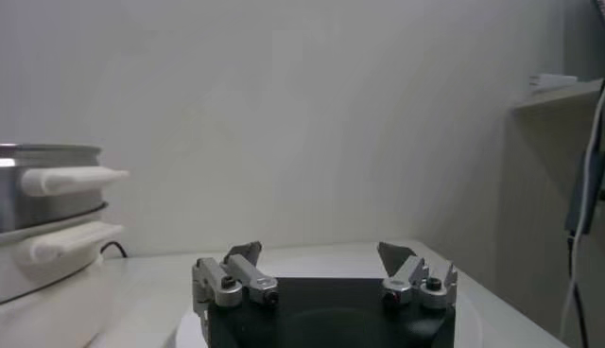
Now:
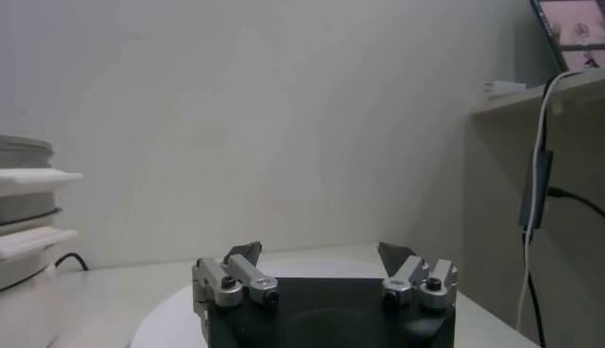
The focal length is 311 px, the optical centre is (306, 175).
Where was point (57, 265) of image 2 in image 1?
[102, 254]
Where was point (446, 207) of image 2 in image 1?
[483, 207]
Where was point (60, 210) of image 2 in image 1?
[106, 204]
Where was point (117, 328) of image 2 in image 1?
[159, 318]
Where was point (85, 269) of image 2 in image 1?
[125, 256]
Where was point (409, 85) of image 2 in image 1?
[447, 80]
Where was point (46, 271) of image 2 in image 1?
[97, 263]
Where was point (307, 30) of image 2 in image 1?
[341, 24]
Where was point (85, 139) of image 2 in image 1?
[126, 134]
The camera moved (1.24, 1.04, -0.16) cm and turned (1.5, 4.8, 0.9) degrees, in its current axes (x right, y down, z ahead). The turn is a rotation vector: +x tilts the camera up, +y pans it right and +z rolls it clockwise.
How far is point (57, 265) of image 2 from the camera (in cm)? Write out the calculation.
Same point in image 1: (102, 254)
Lens distortion: small
Without the rotation = (102, 254) rotated by (-1.5, -4.8, -0.9) degrees = (62, 272)
Shift in y = 272 - 265 = 7 px, too small to triangulate
Depth: about 60.9 cm
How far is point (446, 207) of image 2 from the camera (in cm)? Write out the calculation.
Same point in image 1: (483, 207)
Lens distortion: small
Without the rotation = (483, 207) rotated by (-1.5, -4.8, -0.9) degrees = (451, 211)
Shift in x = 451 - 446 = 5 px, too small to triangulate
Depth: about 73.5 cm
